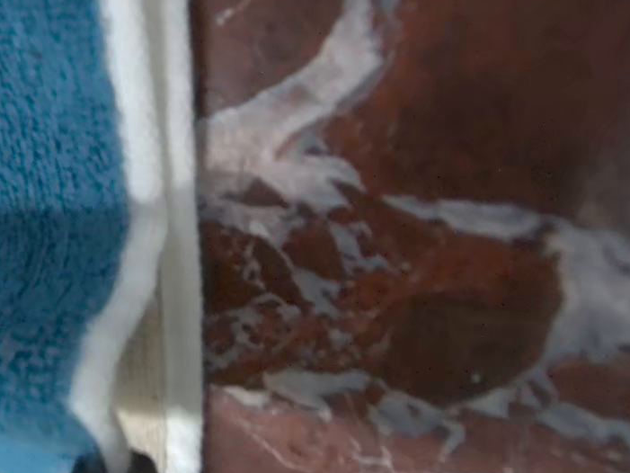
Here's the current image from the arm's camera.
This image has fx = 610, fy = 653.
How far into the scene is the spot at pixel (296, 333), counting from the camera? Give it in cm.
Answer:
10.5 cm
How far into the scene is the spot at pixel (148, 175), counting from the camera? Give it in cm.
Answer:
8.9 cm
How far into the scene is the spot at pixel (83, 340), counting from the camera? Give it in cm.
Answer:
9.8 cm
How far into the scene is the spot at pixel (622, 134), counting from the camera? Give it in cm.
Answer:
8.5 cm
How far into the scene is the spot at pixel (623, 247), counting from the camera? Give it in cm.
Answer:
9.2 cm
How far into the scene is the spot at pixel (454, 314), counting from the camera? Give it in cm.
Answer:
10.0 cm
